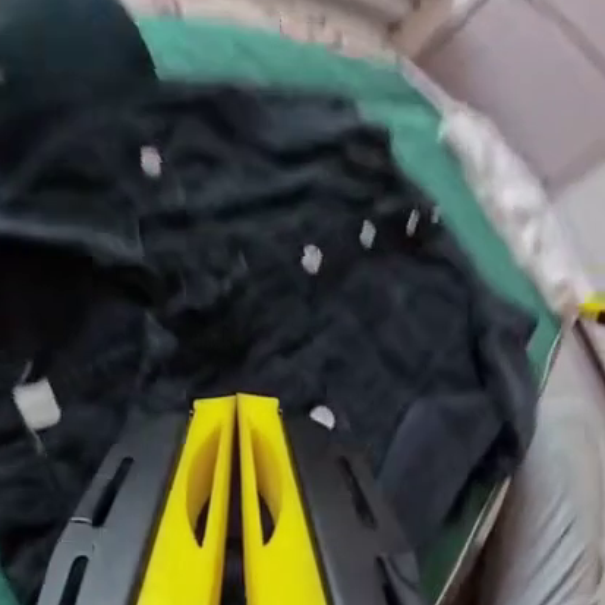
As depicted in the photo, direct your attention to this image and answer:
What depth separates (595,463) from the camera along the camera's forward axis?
2.054 feet

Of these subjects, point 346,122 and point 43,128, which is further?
point 346,122

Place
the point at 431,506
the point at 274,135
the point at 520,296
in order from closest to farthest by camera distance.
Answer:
the point at 431,506 < the point at 274,135 < the point at 520,296

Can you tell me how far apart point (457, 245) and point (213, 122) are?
1.499 feet

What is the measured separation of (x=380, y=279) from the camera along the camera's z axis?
546 mm

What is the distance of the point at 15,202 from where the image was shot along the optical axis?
0.271 metres

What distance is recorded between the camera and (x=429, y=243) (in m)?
0.664

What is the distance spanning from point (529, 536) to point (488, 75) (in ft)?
9.321

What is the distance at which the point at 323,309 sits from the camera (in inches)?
17.73

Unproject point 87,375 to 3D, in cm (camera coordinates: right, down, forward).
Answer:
(-14.9, 4.5, 25.8)

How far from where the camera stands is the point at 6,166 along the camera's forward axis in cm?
30.0

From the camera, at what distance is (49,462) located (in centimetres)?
21.2

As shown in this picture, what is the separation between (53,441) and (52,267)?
0.416 feet

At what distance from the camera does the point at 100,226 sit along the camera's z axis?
320mm

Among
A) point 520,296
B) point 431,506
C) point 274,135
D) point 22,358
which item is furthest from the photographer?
point 520,296

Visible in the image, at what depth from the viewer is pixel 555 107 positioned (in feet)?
7.584

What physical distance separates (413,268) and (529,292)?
492 mm

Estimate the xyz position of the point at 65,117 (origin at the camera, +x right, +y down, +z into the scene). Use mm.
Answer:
(-226, -200, 361)

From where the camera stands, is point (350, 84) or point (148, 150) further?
point (350, 84)

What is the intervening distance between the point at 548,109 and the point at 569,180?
469 mm

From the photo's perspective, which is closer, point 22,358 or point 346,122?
point 22,358

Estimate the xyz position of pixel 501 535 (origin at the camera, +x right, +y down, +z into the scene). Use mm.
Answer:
(359, 371, 590)

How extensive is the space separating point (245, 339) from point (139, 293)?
0.326 feet
